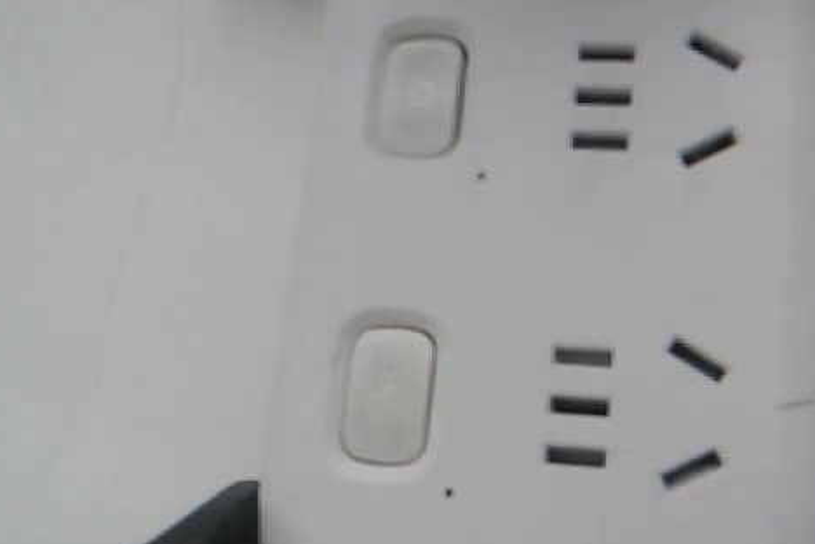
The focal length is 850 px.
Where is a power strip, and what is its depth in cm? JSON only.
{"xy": [542, 466], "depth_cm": 10.4}
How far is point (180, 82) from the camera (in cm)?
15.7
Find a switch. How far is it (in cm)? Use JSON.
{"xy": [390, 358], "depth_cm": 11.0}
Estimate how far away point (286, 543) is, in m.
0.106
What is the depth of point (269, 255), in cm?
14.8
